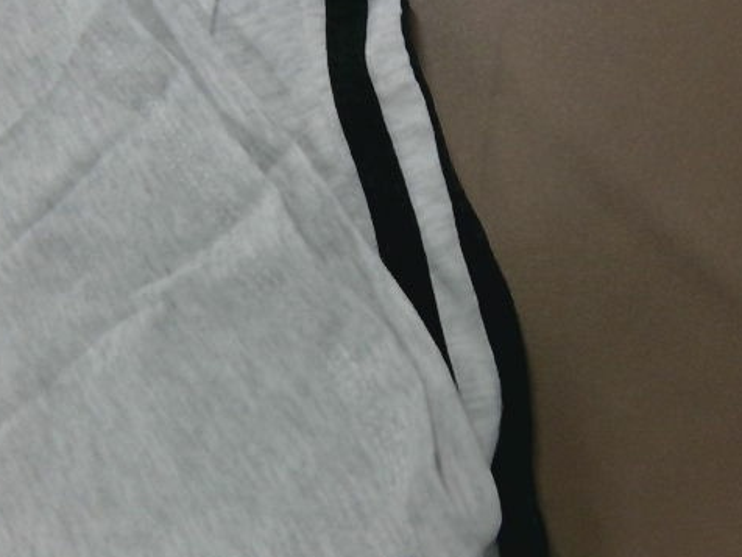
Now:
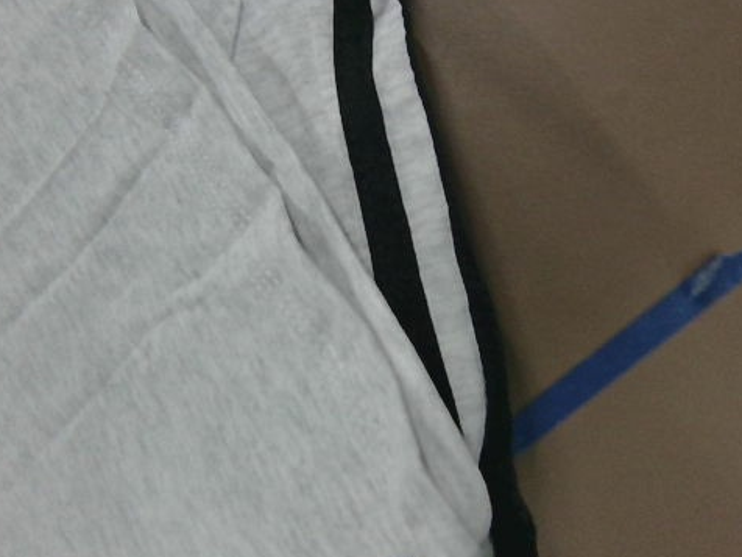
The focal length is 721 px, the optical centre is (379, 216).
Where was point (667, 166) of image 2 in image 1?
out of view
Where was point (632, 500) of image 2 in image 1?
out of view
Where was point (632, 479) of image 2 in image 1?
out of view
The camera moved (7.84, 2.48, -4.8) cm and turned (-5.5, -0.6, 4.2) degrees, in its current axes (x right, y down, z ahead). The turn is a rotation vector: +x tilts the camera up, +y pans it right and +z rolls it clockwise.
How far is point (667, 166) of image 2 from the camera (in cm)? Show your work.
Match in image 1: out of view, so can't triangulate
Estimated depth: about 20.0 cm
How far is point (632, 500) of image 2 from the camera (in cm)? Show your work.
Match in image 1: out of view, so can't triangulate
Estimated depth: about 20.1 cm
